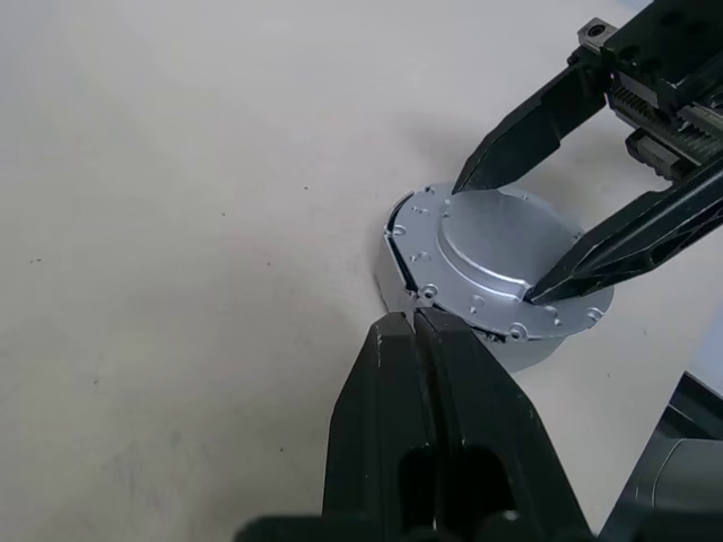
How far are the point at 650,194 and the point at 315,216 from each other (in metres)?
0.12

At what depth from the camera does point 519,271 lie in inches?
6.07

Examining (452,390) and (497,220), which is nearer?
(452,390)

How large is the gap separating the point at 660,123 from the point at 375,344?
13.9 centimetres

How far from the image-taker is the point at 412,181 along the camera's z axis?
0.720 feet

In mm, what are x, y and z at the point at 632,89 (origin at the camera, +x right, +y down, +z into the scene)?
(95, -65, 157)

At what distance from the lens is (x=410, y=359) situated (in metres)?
0.07

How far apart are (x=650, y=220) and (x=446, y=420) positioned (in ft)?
0.34

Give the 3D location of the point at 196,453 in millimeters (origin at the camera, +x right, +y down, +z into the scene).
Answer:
(-48, 51, 128)

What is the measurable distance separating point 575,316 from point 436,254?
0.164 feet

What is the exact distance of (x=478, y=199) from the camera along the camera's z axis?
0.584 ft

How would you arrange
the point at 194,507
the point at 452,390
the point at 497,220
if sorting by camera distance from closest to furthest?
1. the point at 452,390
2. the point at 194,507
3. the point at 497,220

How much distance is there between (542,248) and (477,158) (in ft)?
0.15

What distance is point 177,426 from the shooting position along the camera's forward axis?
132mm

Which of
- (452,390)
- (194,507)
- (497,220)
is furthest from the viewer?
(497,220)

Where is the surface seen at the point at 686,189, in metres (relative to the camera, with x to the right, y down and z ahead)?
(0.091, -0.024, 0.126)

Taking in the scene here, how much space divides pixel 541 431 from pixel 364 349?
0.03 m

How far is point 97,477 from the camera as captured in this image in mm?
121

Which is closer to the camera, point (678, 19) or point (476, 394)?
point (476, 394)

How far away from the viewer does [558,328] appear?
0.14m

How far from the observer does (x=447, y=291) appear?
0.492 feet

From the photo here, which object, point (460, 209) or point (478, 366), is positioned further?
point (460, 209)

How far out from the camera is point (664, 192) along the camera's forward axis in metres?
0.13
